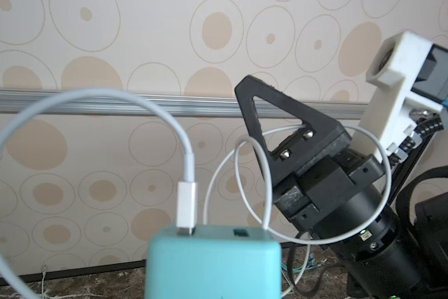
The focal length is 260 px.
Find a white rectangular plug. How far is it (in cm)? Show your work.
Location: (186, 205)
Endpoints: (185, 228), (187, 182)
Apparent size = √((187 − 185)² + (228 − 182)²) = 46 px
Real size ≈ 1.3 cm
Distance from the camera = focal length × real size / apparent size = 260 × 1.3 / 46 = 7.3 cm
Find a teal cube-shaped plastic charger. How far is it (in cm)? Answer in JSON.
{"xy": [210, 297], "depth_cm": 7.3}
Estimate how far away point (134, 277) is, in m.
0.671
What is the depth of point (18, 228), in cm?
59.2
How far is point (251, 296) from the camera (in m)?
0.073
